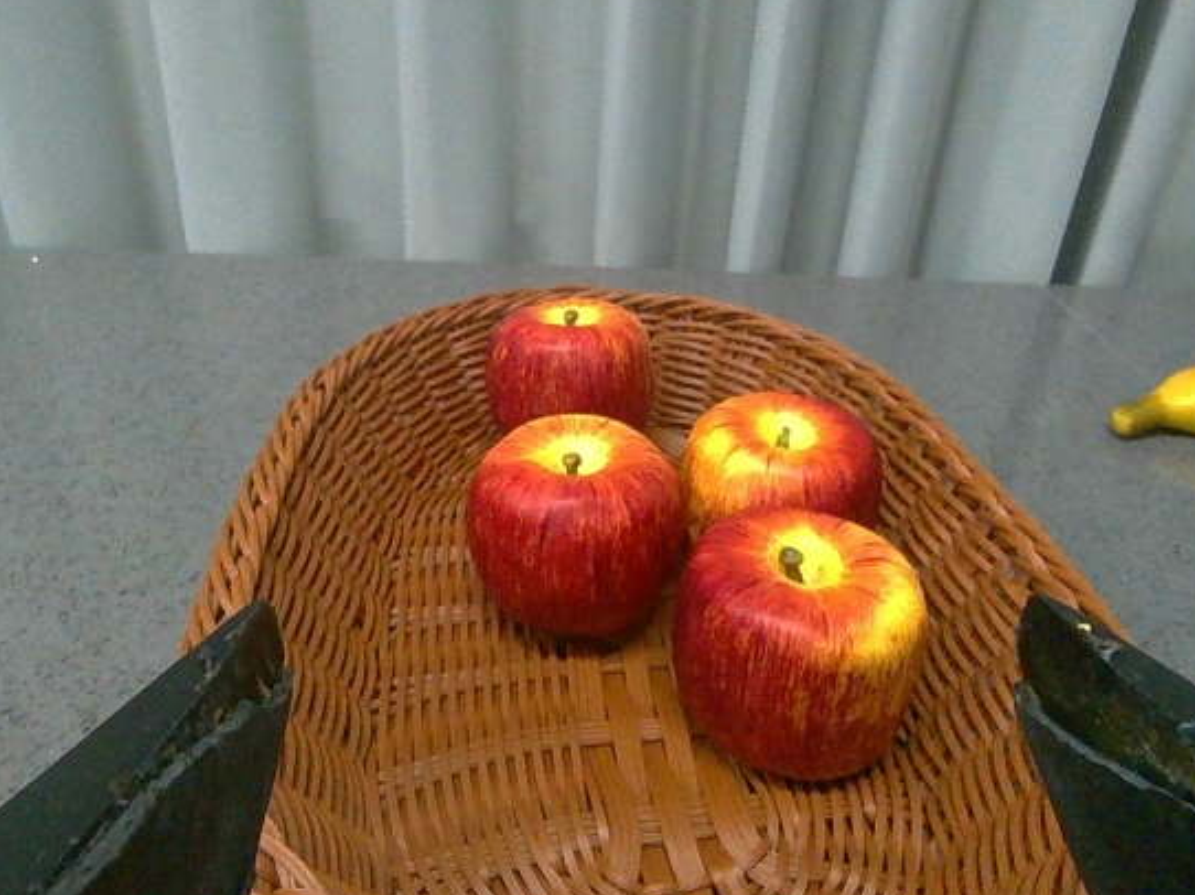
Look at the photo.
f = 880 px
Query: Suppose the image is mirrored so that its top and bottom trade places. Is the red apple at (799, 611) then on the left or right side? Format: JSON
Result: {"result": "right"}
Query: Turn this picture through a full turn: is the red apple at (799, 611) then on the right or left of it? Format: JSON
Result: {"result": "right"}
